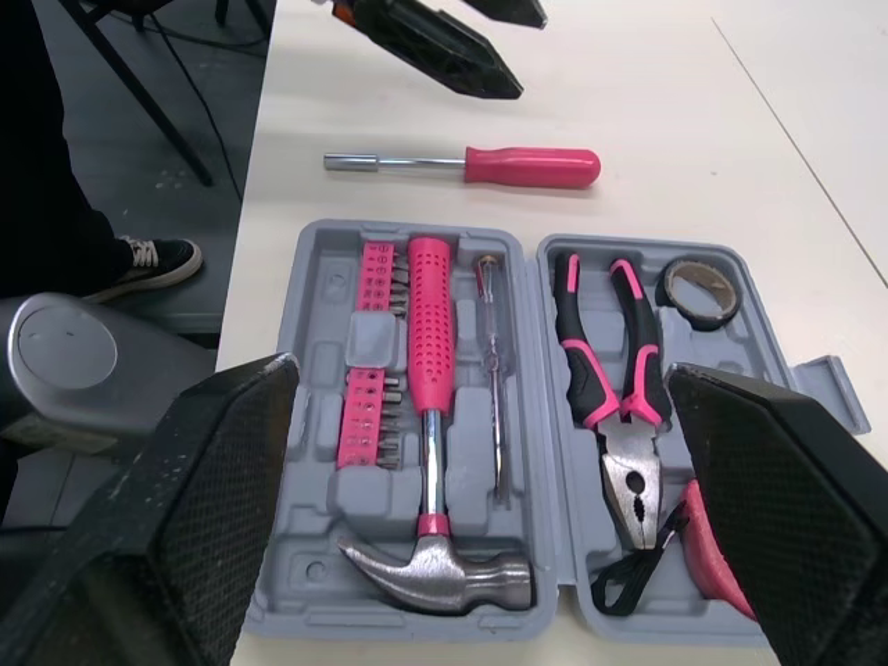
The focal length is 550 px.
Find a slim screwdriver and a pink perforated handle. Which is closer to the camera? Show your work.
Slim screwdriver: pixel (522, 167), depth ≈ 34.0 cm
Pink perforated handle: pixel (430, 360), depth ≈ 24.8 cm
Compare the depths: 24.8 < 34.0
Closer: pink perforated handle
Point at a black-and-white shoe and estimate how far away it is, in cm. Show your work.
Pixel: (164, 264)
Endpoints: (135, 239), (147, 289)
Apparent span = √((147 − 135)² + (289 − 239)²) = 51 px
Real span ≈ 10.0 cm
Distance from the camera = focal length × real span ÷ apparent span = 550 × 10.0 ÷ 51 = 107.8 cm
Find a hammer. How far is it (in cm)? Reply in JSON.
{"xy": [441, 583], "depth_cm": 19.9}
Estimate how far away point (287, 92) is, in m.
0.384
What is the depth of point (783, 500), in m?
0.068
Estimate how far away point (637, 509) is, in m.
0.222
